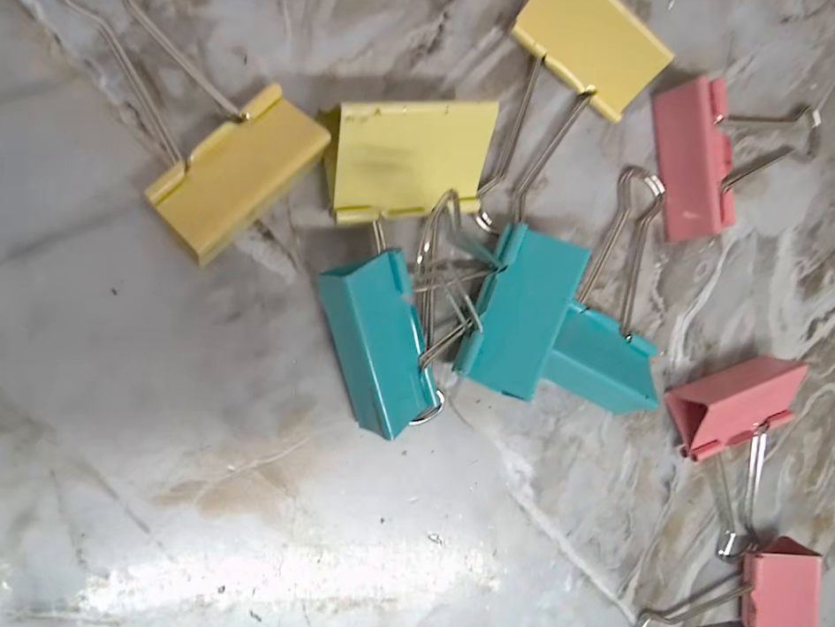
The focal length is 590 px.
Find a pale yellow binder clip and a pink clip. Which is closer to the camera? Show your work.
Pale yellow binder clip: pixel (212, 194), depth: about 17.2 cm
Pink clip: pixel (724, 405), depth: about 22.7 cm
Depths: 17.2 < 22.7
Closer to the camera: pale yellow binder clip
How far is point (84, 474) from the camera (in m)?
0.18
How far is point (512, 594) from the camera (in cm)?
23.0
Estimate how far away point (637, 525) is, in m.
0.24
